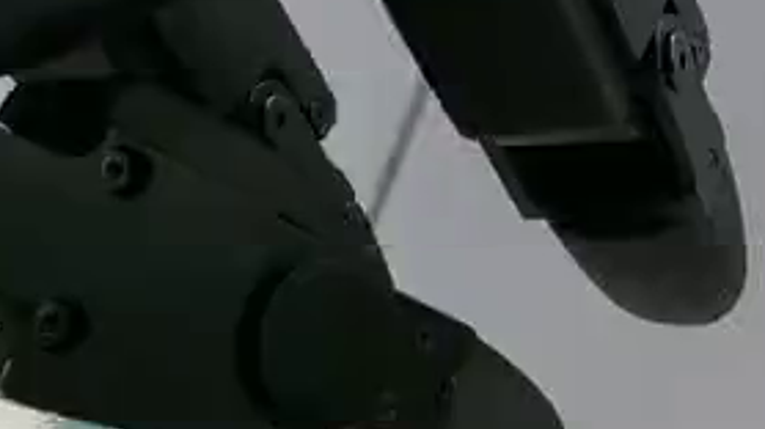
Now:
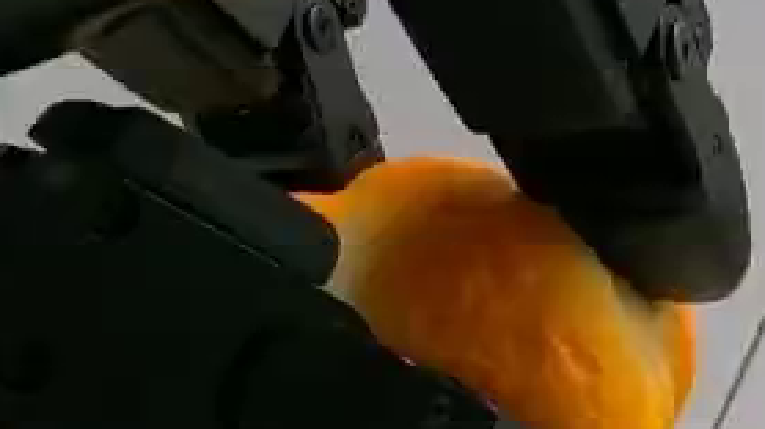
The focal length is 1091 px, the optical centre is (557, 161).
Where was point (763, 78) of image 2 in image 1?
out of view
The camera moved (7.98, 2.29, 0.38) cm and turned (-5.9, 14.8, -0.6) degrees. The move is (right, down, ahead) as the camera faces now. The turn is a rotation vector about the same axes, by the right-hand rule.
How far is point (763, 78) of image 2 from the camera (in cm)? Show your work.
Match in image 1: out of view, so can't triangulate
Depth ≈ 45.9 cm
